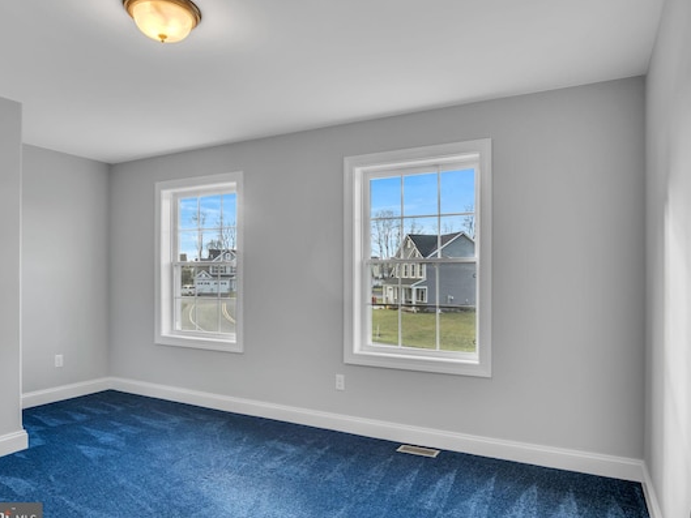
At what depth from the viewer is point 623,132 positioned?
2873 mm

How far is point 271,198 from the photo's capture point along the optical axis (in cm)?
428

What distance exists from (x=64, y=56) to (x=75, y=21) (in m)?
0.50

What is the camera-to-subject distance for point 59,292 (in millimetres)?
5013

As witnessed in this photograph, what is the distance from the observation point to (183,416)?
428 cm

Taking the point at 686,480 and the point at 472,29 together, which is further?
the point at 472,29

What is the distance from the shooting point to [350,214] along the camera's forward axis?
3.88m

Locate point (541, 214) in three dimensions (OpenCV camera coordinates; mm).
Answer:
(1350, -306, 3125)

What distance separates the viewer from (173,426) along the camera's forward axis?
13.3 feet

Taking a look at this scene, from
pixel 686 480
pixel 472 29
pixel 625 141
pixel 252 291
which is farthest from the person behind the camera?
pixel 252 291

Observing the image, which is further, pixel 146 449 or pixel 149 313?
pixel 149 313

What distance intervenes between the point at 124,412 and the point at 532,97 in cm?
439

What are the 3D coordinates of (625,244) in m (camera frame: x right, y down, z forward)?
(1.79, -0.09, 2.87)

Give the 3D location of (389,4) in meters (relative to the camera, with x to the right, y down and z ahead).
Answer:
(0.21, -1.21, 2.18)

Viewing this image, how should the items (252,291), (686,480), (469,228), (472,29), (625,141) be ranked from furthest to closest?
1. (252,291)
2. (469,228)
3. (625,141)
4. (472,29)
5. (686,480)

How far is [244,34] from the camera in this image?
248 cm

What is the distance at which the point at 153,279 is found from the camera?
510cm

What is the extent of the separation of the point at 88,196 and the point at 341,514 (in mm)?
4411

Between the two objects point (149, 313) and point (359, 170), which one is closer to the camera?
point (359, 170)

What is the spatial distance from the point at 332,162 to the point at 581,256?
2097 mm

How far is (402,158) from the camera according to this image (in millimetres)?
3640

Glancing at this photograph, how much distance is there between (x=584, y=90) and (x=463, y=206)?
3.67ft

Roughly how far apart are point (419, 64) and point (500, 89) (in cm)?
69
